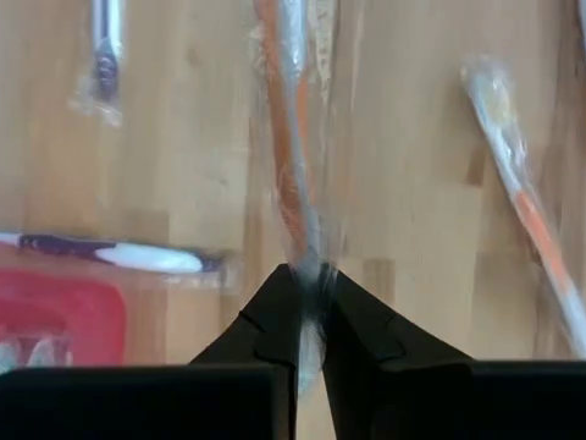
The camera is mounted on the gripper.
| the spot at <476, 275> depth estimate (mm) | 225 |
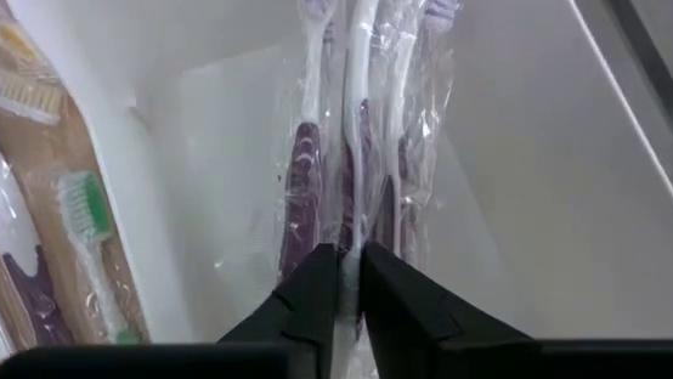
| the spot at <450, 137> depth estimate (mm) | 176 |
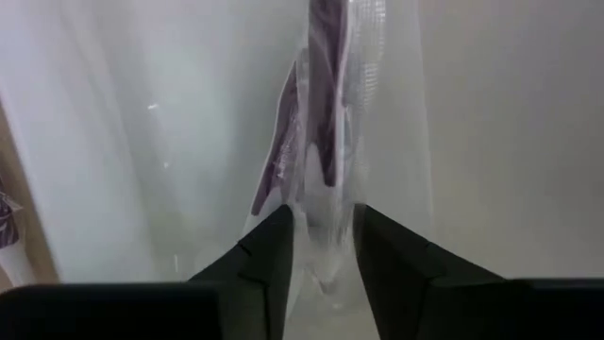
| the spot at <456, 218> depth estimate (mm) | 119 |
